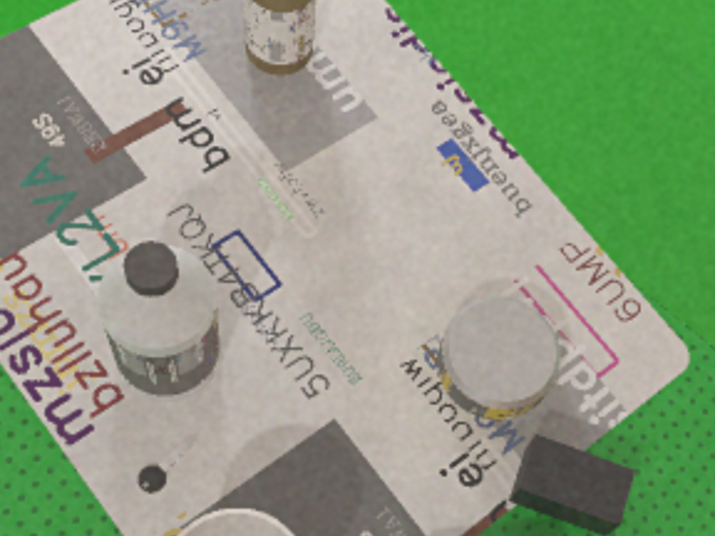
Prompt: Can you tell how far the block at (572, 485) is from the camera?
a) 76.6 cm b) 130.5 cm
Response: a)

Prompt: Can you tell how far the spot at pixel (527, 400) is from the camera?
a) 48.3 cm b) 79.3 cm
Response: b)

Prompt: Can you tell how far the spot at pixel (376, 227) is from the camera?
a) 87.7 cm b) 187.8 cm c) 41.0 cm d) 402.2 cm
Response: a)

